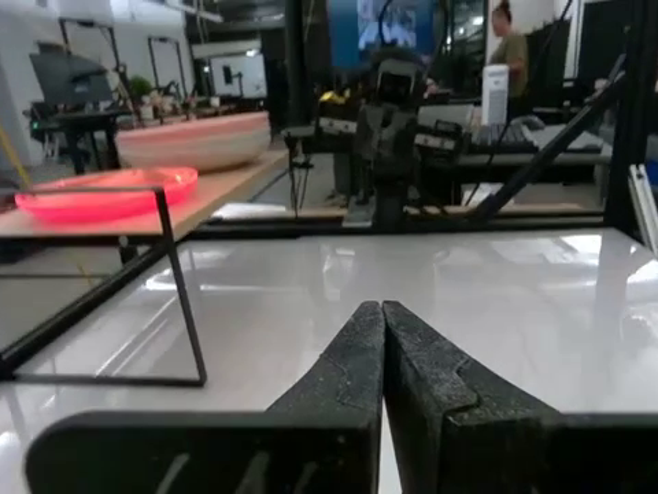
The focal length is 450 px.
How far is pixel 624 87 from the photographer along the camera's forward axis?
25.08 inches

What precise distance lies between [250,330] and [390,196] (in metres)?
0.363

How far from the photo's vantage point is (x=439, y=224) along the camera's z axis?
0.731m

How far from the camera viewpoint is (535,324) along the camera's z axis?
0.442m

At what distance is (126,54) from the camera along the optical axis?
4.291 m

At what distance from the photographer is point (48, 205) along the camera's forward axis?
36.7 cm

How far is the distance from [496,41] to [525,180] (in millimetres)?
2930

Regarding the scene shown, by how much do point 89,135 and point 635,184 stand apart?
13.298 feet

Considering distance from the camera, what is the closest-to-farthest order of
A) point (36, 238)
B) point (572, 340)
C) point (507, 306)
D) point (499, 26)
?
point (36, 238), point (572, 340), point (507, 306), point (499, 26)

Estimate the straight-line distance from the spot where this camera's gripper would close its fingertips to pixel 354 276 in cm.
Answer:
48.3

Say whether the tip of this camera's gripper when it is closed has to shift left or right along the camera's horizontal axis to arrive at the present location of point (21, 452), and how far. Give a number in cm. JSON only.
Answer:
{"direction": "left", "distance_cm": 24.4}

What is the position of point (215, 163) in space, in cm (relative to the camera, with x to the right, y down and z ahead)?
(-13.6, -10.0, 54.3)

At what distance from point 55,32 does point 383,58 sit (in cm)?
507.5

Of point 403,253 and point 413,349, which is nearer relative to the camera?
point 413,349

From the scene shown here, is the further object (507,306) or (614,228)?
(614,228)

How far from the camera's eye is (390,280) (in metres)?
0.572

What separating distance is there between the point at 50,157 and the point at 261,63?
206.7 centimetres

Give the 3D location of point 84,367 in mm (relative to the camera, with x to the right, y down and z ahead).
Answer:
(-238, 117, 437)

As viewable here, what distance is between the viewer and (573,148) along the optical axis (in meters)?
0.994

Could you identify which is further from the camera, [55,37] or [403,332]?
[55,37]

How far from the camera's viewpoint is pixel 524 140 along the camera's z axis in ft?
3.332

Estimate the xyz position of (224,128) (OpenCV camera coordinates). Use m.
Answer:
(-0.125, -0.142, 0.537)

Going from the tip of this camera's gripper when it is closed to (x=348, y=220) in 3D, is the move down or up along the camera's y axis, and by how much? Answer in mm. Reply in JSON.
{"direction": "up", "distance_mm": 66}

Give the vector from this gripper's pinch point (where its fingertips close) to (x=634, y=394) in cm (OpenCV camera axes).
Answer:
(22.4, 9.4, 22.5)

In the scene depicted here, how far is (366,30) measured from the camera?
1044mm

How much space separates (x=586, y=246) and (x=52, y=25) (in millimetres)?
5316

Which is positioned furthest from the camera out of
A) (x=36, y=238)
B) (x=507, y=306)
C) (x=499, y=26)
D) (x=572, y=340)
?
(x=499, y=26)
